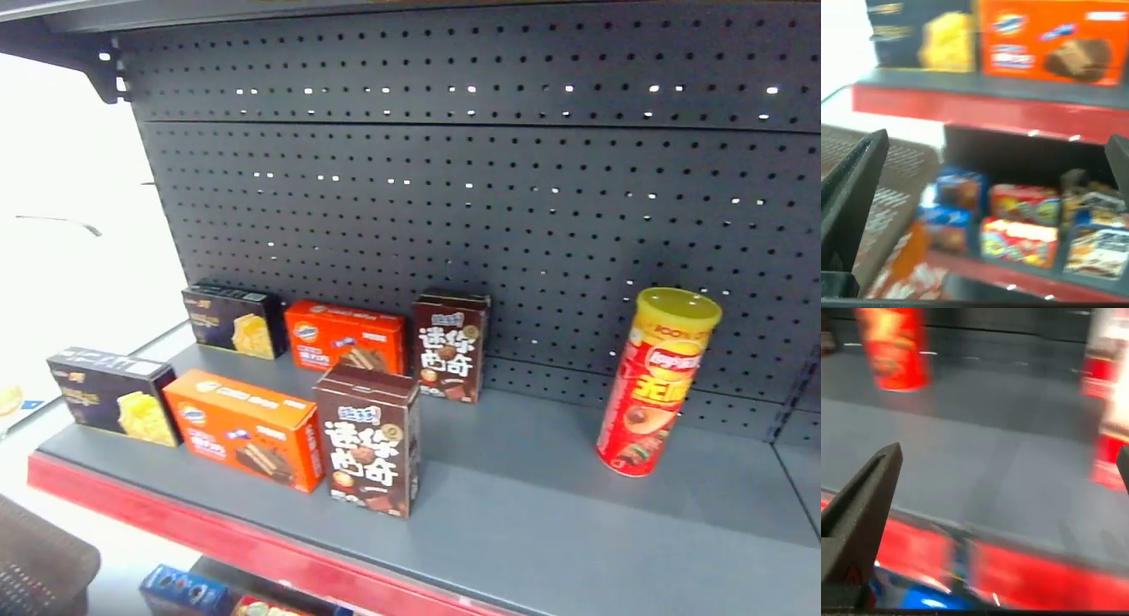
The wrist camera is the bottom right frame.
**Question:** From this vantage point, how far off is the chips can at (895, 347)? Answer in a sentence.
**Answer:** From where the picture was taken, the chips can at (895, 347) is about 13.3 inches away.

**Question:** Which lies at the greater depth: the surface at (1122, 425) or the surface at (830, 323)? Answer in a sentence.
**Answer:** Between the surface at (1122, 425) and the surface at (830, 323), the object deeper in the scene is the surface at (830, 323).

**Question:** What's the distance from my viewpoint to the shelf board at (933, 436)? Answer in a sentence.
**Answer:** The shelf board at (933, 436) appears at a camera distance of 10.9 inches.

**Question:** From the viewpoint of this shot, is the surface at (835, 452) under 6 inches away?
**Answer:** nope

